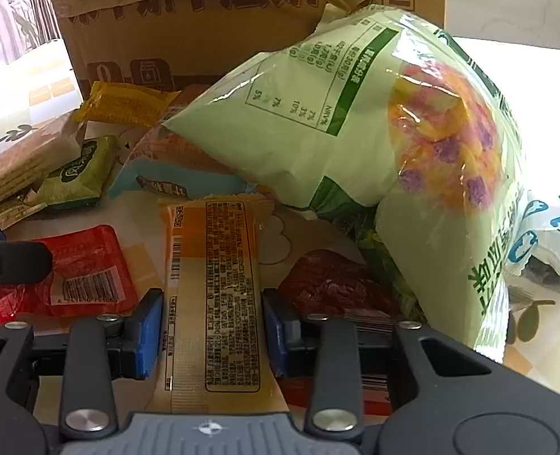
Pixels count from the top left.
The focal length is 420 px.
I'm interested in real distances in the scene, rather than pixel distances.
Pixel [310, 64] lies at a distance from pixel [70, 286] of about 14.5 cm.
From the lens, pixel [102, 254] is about 19.2 cm away.
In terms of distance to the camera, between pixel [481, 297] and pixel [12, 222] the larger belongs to pixel [12, 222].
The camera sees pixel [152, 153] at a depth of 21.6 cm.
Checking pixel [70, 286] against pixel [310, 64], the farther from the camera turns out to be pixel [70, 286].
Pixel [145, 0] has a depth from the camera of 24.4 cm.
